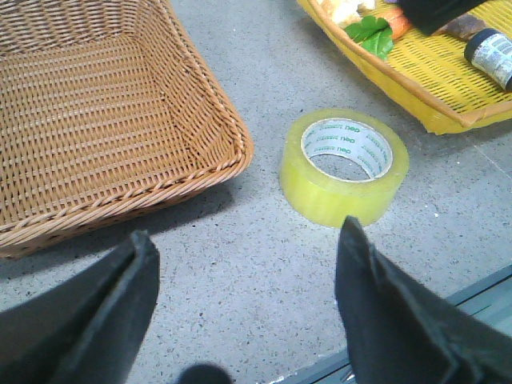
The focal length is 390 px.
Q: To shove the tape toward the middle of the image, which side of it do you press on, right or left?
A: Right
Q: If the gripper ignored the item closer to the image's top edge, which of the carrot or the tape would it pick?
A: The tape
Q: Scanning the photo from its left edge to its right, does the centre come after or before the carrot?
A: Before
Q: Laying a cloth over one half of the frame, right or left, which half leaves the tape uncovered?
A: Left
